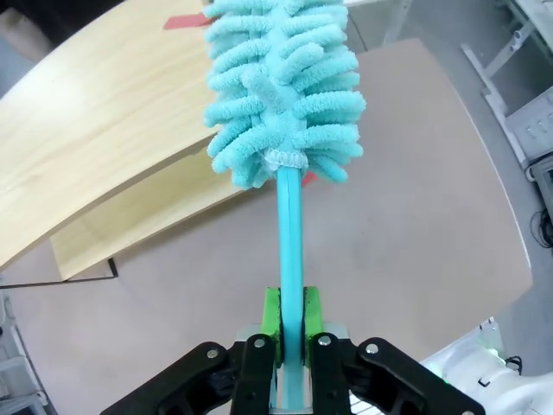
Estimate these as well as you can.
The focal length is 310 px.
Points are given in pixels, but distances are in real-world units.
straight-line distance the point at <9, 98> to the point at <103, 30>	17 cm.
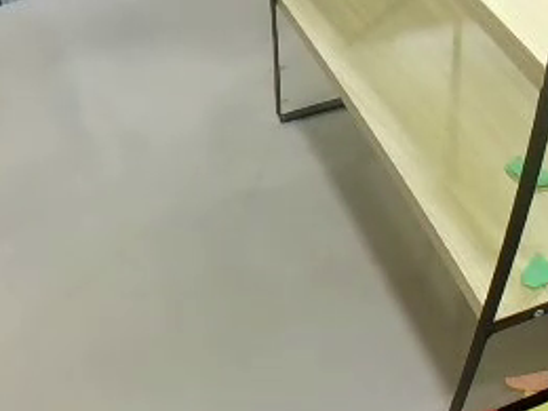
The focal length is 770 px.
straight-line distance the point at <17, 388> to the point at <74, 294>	11 cm.
